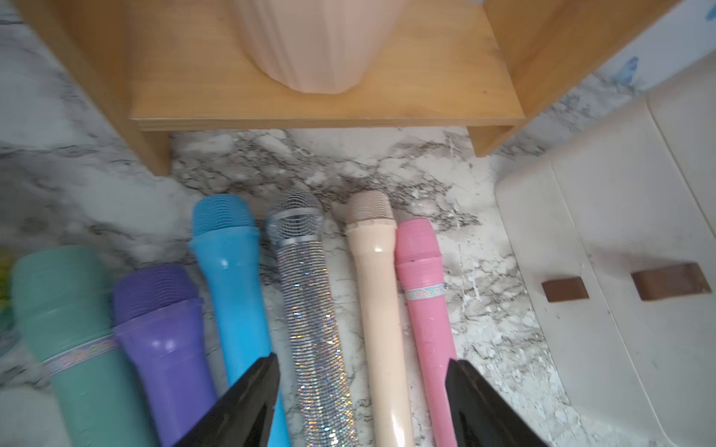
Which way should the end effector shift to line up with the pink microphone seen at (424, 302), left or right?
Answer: right
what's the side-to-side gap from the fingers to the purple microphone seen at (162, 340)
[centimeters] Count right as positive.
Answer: -12.6
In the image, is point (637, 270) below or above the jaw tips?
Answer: Above.
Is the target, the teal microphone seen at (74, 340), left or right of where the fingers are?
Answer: left
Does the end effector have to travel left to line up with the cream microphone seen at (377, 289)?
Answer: No.
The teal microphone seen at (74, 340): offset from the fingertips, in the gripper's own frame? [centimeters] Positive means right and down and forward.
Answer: -17.0, 3.4, 4.2
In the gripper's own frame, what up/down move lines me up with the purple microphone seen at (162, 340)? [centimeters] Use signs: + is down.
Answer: 4.3
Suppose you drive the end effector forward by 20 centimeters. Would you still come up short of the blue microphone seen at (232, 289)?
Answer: No.
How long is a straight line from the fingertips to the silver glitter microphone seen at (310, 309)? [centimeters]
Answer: 10.9
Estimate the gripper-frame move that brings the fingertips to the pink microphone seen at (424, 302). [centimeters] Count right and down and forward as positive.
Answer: 5.7, 7.0, 11.2
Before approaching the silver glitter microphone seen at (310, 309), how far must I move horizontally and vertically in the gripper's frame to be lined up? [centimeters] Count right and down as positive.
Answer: -4.0, 5.4
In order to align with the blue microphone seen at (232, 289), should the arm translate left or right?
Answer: left
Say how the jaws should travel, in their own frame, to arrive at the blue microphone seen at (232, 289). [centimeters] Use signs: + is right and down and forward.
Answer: -9.6, 3.4, 8.5
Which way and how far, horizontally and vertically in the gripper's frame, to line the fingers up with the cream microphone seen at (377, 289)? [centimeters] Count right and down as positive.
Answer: 1.4, 5.6
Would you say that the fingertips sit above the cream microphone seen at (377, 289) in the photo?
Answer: No.
